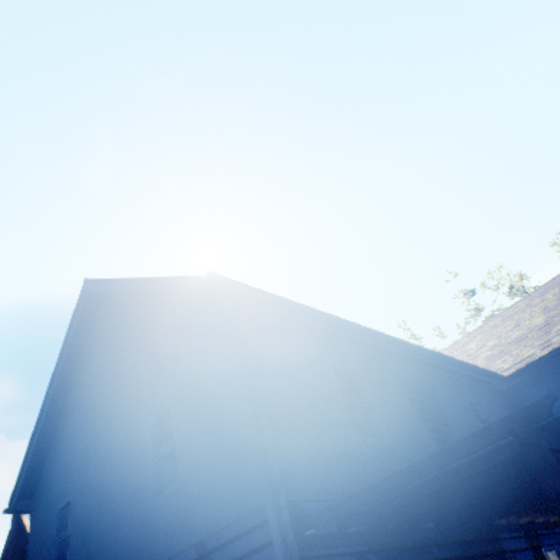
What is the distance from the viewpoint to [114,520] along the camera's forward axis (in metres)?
8.78

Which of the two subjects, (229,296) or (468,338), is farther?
(468,338)

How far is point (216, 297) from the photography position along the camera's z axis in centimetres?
758

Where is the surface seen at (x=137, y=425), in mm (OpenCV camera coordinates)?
(-2956, 3041, 9183)

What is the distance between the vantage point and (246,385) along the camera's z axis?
22.4 ft

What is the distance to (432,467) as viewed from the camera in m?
4.59

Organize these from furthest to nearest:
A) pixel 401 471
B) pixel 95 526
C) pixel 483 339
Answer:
pixel 483 339 > pixel 95 526 > pixel 401 471

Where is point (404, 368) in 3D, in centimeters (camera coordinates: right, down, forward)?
(282, 208, 1051)

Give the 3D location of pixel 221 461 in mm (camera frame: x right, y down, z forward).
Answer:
(-888, 2770, 6736)

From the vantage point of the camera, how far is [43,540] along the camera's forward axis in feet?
37.3

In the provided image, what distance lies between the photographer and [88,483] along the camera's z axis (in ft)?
33.6

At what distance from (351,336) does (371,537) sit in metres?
4.01

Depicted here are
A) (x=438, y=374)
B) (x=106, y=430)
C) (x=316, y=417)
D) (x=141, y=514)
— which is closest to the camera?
(x=316, y=417)

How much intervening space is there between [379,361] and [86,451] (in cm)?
736

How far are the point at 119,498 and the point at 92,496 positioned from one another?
1.49 m

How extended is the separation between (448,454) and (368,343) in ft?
17.7

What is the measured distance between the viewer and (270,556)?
5459 mm

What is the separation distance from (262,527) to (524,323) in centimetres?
1393

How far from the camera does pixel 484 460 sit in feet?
16.4

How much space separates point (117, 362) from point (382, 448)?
6.56 metres

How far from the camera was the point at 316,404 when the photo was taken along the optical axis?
7.59 meters

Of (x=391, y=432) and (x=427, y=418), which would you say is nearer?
(x=391, y=432)

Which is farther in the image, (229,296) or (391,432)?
(391,432)
